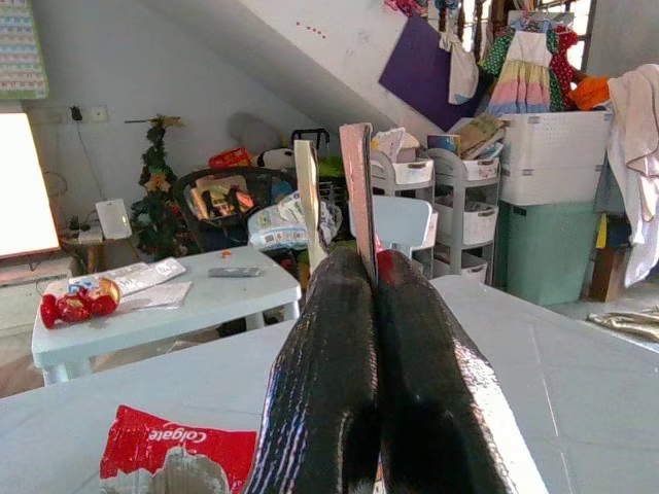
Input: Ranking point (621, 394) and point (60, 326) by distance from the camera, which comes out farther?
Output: point (60, 326)
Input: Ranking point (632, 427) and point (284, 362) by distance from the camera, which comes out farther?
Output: point (632, 427)
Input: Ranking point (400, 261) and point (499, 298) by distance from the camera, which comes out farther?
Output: point (499, 298)
